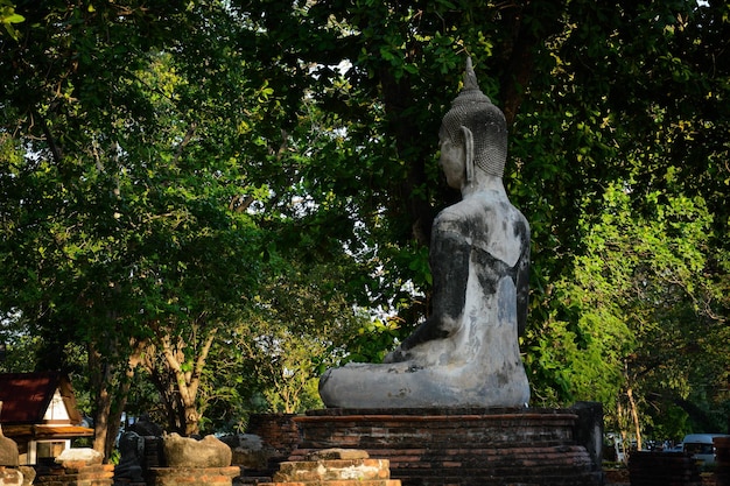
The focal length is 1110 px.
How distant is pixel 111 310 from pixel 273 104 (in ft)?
19.1

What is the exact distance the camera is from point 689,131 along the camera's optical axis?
1305 cm

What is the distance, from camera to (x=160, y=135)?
23.0 meters

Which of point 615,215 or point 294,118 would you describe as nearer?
point 294,118

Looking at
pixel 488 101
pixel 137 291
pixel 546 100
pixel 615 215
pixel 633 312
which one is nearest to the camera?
pixel 488 101

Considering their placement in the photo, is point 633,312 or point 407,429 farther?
point 633,312

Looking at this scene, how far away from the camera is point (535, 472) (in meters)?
6.76

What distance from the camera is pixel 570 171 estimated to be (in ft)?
43.2

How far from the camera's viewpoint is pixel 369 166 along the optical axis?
1248 centimetres

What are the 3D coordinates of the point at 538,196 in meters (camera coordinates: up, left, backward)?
(0.50, -1.86, -11.96)

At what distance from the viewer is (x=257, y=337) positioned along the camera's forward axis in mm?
29531

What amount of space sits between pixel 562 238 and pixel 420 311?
2528mm

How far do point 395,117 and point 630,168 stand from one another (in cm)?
417

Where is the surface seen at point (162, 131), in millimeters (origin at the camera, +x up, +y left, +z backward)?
(2355, 4256, -23375)

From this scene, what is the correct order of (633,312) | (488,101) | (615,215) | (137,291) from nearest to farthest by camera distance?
(488,101) → (137,291) → (615,215) → (633,312)

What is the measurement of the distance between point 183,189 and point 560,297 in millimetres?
7854

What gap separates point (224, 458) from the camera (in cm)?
895

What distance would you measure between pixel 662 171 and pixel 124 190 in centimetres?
1040

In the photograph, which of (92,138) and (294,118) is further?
(92,138)

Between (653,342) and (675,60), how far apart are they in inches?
945

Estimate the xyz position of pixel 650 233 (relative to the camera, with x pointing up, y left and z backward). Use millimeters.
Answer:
(171, -5219, -20344)

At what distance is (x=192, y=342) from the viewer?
26.0 m

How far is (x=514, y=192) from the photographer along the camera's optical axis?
11156 millimetres
